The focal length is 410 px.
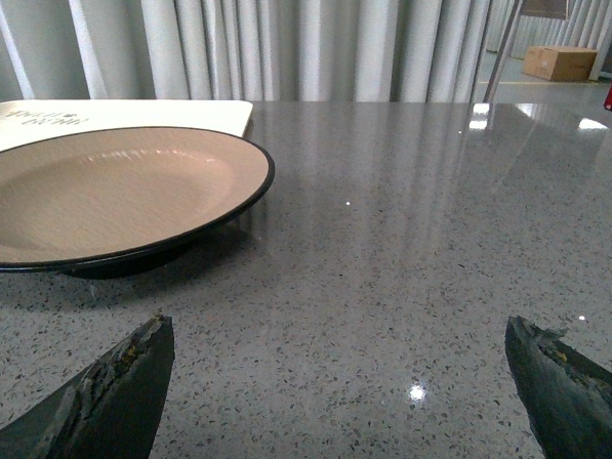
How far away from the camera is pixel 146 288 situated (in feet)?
0.804

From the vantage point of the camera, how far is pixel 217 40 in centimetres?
63.7

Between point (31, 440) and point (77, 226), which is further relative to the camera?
point (77, 226)

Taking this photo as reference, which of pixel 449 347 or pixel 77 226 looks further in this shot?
pixel 77 226

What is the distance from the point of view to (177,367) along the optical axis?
0.193 meters

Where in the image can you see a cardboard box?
(562, 63)

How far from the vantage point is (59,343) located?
8.08 inches

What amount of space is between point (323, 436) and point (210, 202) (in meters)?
0.182

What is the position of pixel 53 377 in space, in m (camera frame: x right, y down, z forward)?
(-0.119, 0.070, 0.187)

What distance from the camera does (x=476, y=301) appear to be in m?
0.241

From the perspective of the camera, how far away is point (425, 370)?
0.641 feet

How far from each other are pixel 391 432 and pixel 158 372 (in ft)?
0.373

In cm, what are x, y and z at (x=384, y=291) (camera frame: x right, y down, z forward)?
(4.8, 3.8, 24.8)

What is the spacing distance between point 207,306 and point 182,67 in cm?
55.9

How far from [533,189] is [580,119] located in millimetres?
317

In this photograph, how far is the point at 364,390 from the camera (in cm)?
18.4

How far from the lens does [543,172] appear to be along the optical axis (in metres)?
0.425

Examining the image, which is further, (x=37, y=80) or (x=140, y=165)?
(x=37, y=80)

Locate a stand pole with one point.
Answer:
(505, 42)
